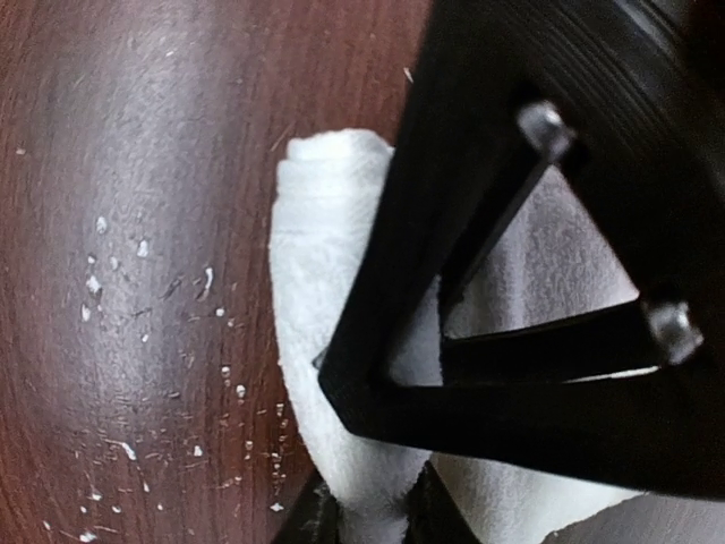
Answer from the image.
Q1. Which one is less deep in the scene, the spot at pixel column 280, row 45 or the spot at pixel column 381, row 411?
A1. The spot at pixel column 381, row 411 is in front.

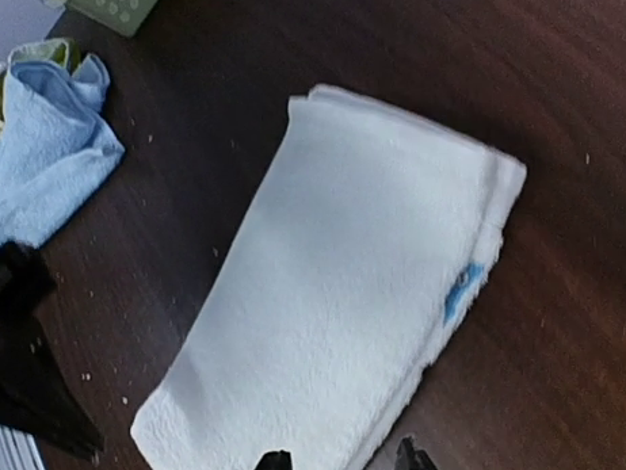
Q2. Which one is less deep in the scene, the spot at pixel column 187, row 45 or the spot at pixel column 304, row 94?
A2. The spot at pixel column 304, row 94 is in front.

